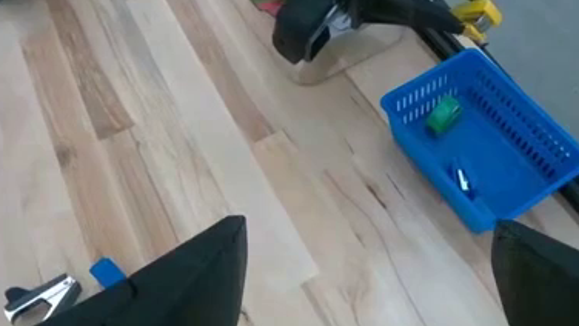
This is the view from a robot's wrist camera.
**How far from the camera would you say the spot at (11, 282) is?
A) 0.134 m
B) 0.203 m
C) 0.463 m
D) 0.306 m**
C

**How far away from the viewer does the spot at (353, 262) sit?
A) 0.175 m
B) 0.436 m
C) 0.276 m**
B

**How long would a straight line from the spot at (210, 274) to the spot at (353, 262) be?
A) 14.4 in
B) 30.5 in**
A

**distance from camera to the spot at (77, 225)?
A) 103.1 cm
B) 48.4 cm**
B

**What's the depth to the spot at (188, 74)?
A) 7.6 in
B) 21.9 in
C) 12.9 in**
B

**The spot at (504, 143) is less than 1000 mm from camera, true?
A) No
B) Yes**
B

